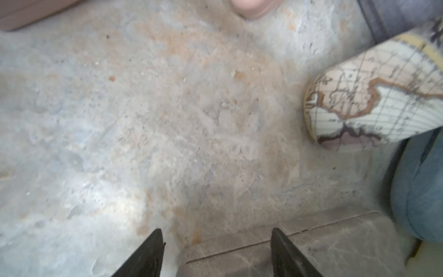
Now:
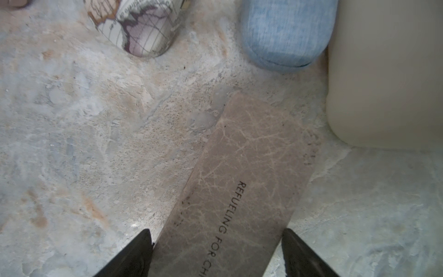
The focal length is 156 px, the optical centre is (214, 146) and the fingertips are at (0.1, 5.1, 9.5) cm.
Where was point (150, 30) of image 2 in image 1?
[358, 146]
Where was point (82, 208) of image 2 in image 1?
[188, 238]
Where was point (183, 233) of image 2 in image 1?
out of view
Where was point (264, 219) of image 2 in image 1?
out of view
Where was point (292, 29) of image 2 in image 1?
out of view
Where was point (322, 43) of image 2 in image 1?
out of view
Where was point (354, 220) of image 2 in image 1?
out of view
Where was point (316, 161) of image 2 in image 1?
out of view
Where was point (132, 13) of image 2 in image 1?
[361, 129]
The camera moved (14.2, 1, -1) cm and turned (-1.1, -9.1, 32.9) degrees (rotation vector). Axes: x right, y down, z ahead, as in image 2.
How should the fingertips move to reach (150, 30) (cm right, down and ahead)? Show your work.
Match in image 1: (358, 146)
Lens distortion: small
With the camera's turn undone = (358, 146) rotated by (1.1, 9.1, -32.9) degrees = (382, 43)
Disparity in x = 382 - 150 = 232 px
Pixels from centre = 382 - 214 = 168 px
Depth = (focal length * move right - pixels from centre * move ahead) / disparity = (156 * 14.2 - 168 * (-1)) / 232 = (2215.2 - (-168)) / 232 = 2383.2 / 232 = 10.3 cm
Right of the camera ~ -4.3 cm
Down from the camera ~ -7.2 cm
From the fingertips = (right, down, depth) - fingertips = (-4.3, -7.2, 10.3) - (0.1, 5.1, 9.5) = (-4.4, -12.3, 0.8) cm
Between the fingers? no
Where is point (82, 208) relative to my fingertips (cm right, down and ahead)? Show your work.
Match in image 1: (188, 238)
Lens distortion: small
With the camera's turn undone = (188, 238) rotated by (1.1, 9.1, -32.9) degrees = (265, 228)
Disparity in x = 265 - 82 = 183 px
Pixels from centre = 265 - 214 = 51 px
Depth = (focal length * move right - pixels from centre * move ahead) / disparity = (156 * 14.2 - 51 * (-1)) / 183 = (2215.2 - (-51)) / 183 = 2266.2 / 183 = 12.4 cm
Right of the camera ~ -10.6 cm
Down from the camera ~ 4.6 cm
From the fingertips = (right, down, depth) - fingertips = (-10.6, 4.6, 12.4) - (0.1, 5.1, 9.5) = (-10.7, -0.5, 2.9) cm
Between the fingers? no
